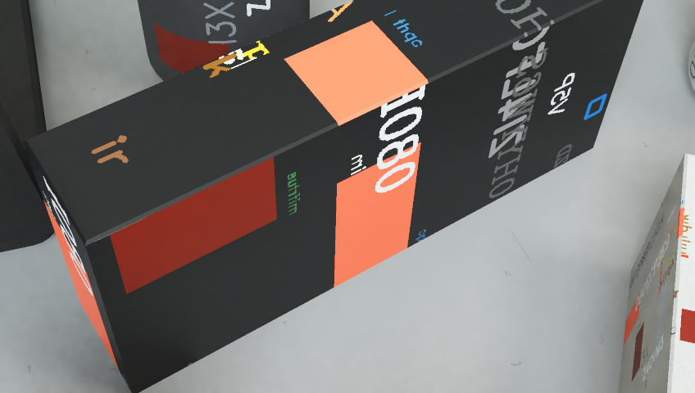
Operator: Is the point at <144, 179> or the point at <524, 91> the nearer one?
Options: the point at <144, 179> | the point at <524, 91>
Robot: the point at <144, 179>
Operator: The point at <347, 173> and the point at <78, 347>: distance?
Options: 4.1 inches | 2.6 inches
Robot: 4.1 inches
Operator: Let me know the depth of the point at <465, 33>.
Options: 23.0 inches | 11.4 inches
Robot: 11.4 inches
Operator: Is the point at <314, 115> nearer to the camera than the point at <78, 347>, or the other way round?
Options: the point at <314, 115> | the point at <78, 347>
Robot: the point at <314, 115>
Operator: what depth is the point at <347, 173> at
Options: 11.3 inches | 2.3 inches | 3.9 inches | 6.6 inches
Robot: 11.3 inches
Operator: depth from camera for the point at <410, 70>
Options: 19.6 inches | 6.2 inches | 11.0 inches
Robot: 11.0 inches
